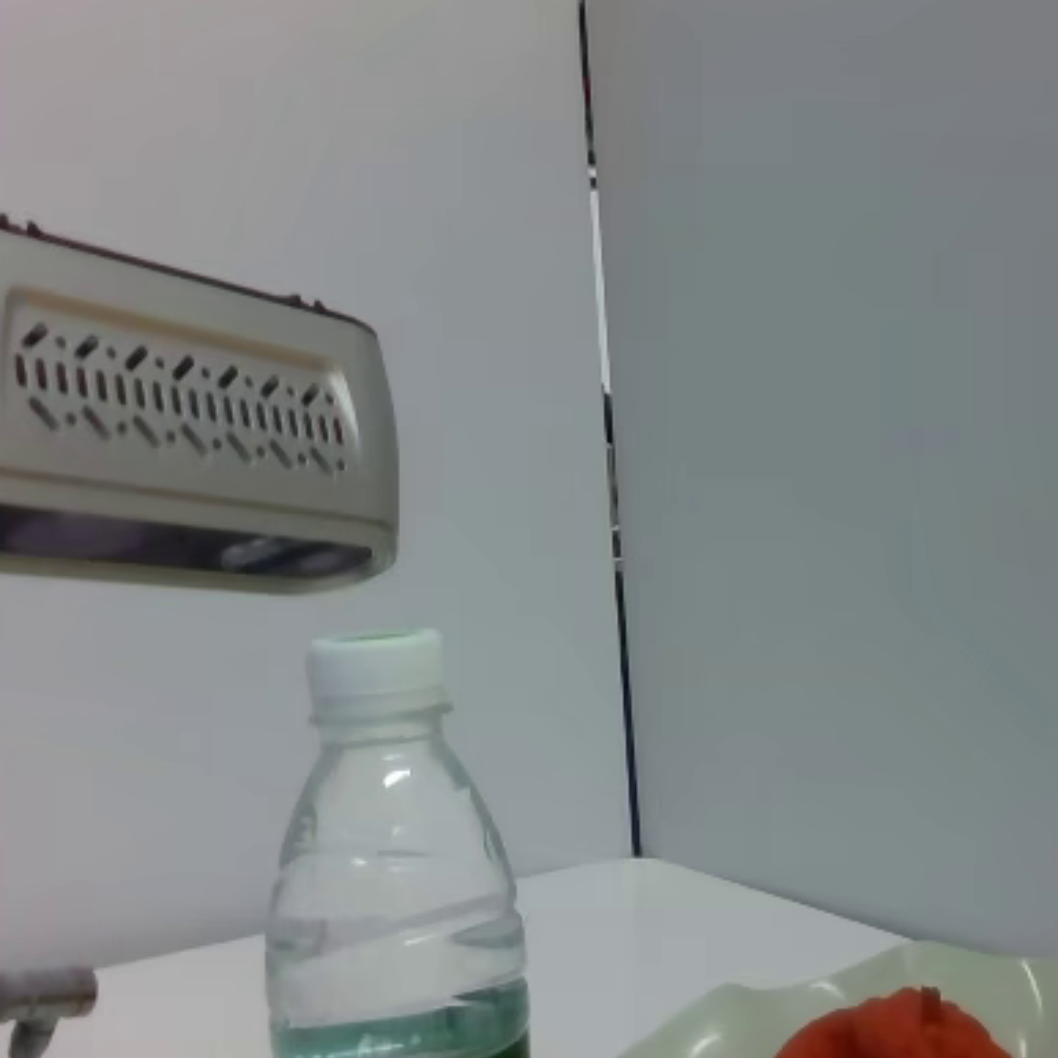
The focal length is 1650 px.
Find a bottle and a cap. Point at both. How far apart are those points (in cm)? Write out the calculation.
Bottle: at (397, 996), depth ~ 37.3 cm
Cap: at (381, 673), depth ~ 37.7 cm
Offset across the image ~ 7.2 cm
Depth offset = 37.7 - 37.3 = 0.4 cm
Straight-line distance = sqrt(offset across the image**2 + depth offset**2) = sqrt(7.2**2 + 0.4**2) = 7.2 cm
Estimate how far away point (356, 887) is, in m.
0.375
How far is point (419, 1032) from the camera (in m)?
0.374
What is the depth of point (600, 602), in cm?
89.6
